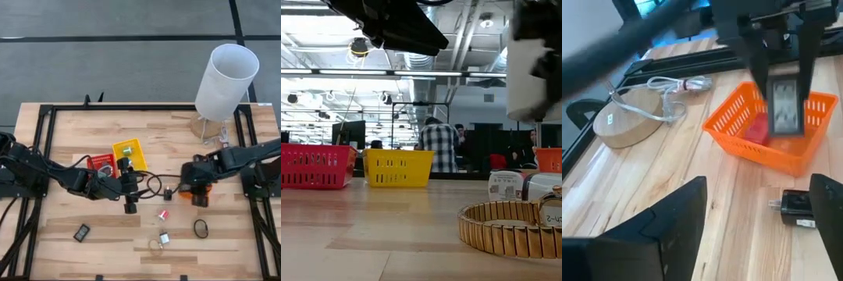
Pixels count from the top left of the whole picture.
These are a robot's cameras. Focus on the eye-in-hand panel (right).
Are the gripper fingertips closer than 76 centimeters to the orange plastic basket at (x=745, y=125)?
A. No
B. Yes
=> B
